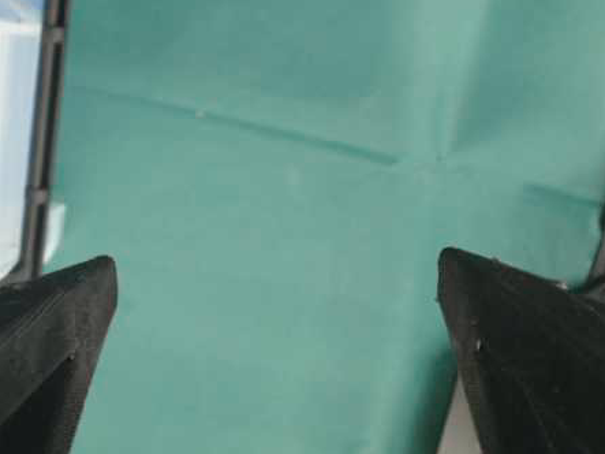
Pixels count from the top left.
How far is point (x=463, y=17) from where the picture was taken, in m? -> Around 0.411 m
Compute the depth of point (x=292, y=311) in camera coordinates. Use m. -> Around 0.444 m
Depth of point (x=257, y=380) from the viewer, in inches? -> Around 17.8 in
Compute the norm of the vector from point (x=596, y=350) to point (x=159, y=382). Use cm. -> Around 37.2 cm
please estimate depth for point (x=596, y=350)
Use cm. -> Around 10.1 cm
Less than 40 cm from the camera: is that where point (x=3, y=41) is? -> Yep
